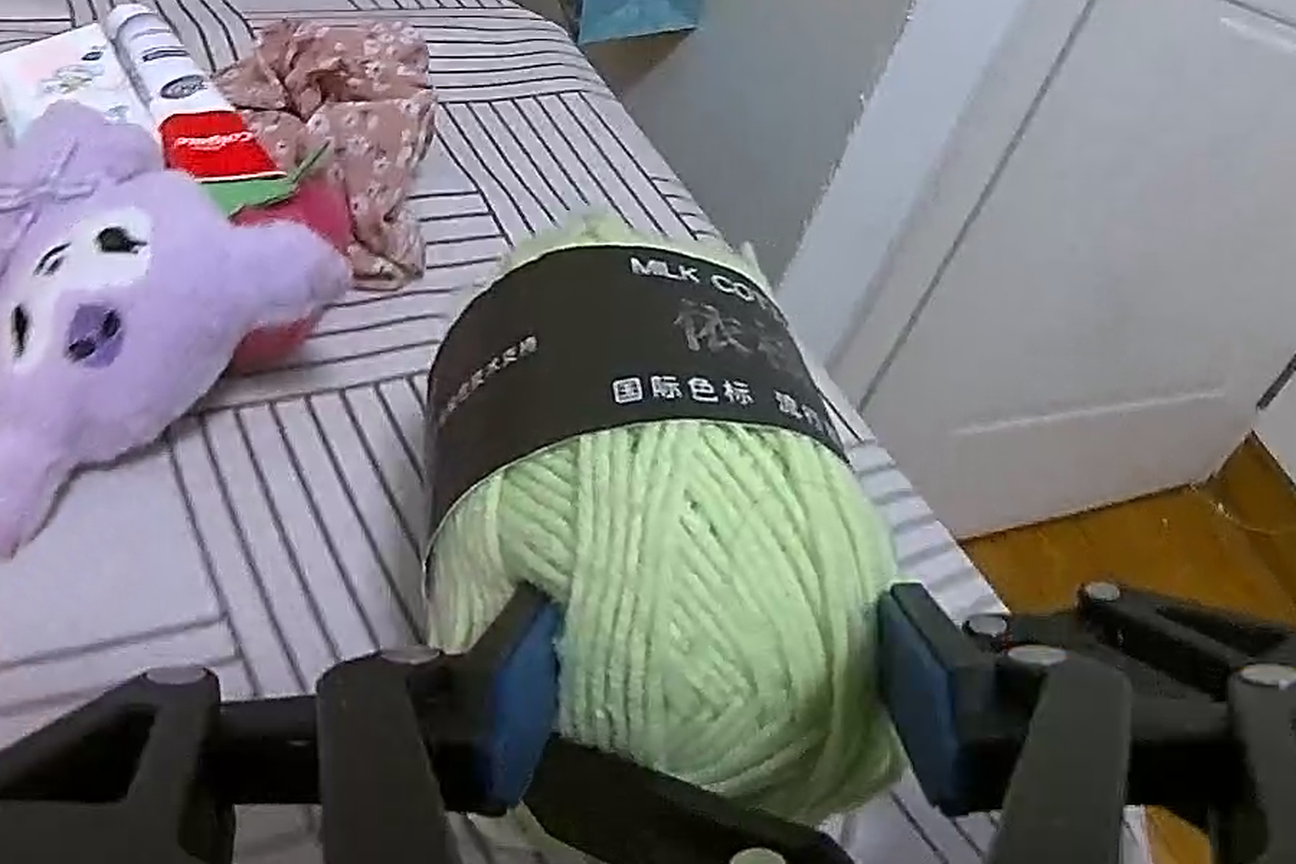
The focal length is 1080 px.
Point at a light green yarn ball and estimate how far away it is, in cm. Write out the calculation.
Location: (714, 563)
Edges: (629, 758), (749, 428)
Span in the image = √((749 - 629)² + (758 - 428)²) = 351 px
True span ≈ 5.2 cm
Depth = focal length · true span / span in the image = 1080 · 5.2 / 351 = 16.0 cm
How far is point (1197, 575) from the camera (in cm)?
138.8
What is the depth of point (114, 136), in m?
0.243
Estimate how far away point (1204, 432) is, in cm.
139.2
